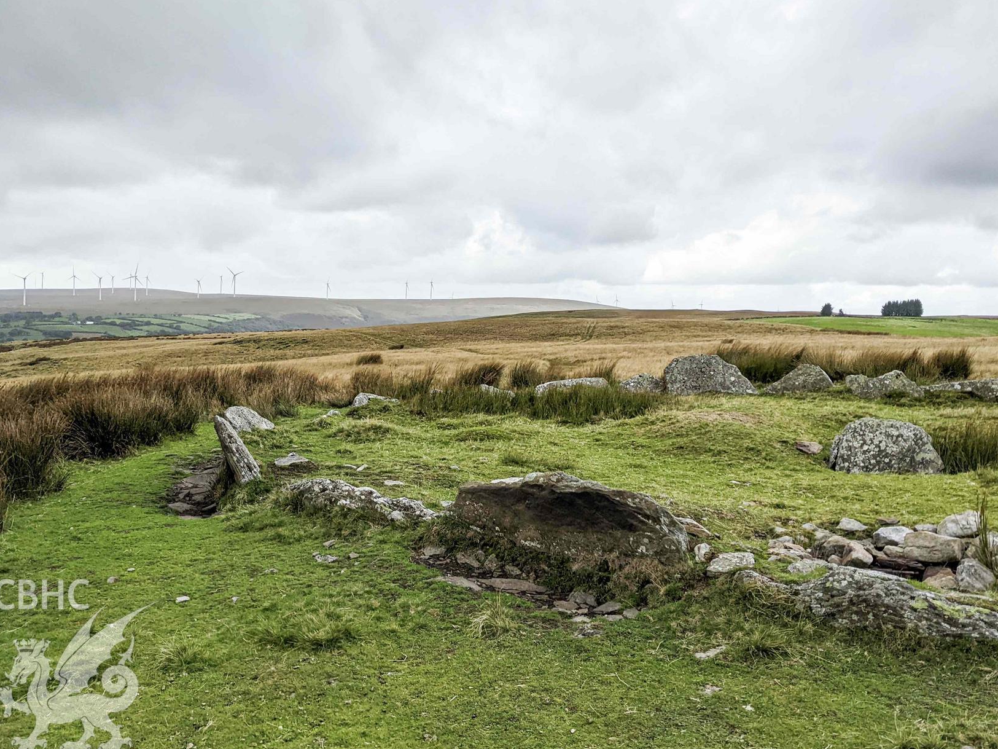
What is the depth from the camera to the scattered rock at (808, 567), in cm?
547.3
